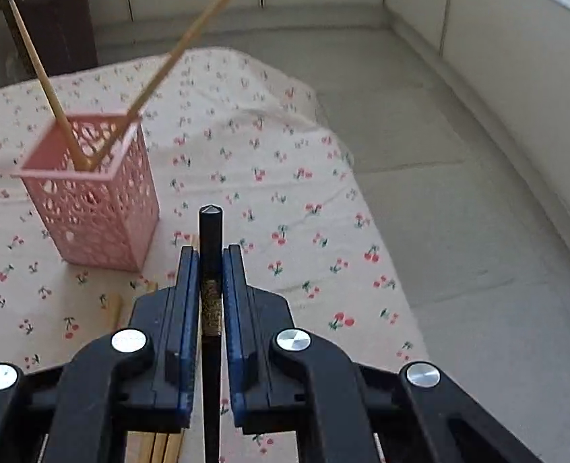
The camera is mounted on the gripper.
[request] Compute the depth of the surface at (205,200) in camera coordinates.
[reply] approx. 36 cm
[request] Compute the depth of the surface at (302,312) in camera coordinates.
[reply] approx. 29 cm
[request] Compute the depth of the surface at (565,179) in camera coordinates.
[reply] approx. 60 cm
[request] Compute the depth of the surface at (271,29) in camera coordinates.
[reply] approx. 122 cm
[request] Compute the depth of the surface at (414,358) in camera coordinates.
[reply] approx. 27 cm
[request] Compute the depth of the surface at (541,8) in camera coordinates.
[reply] approx. 55 cm
